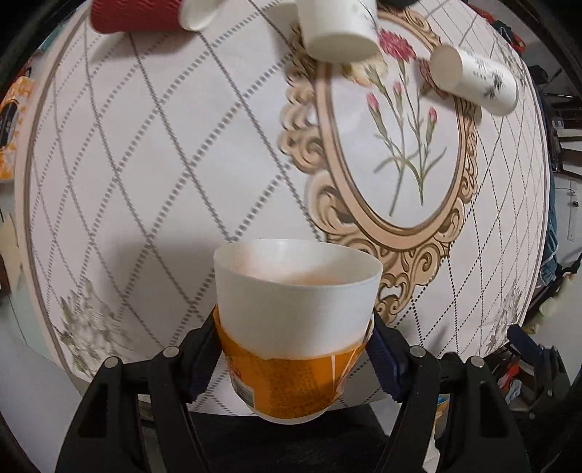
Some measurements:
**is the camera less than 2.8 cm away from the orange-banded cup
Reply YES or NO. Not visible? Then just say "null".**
NO

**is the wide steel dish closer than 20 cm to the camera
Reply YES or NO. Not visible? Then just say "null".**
null

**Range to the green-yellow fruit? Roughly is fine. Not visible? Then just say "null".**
null

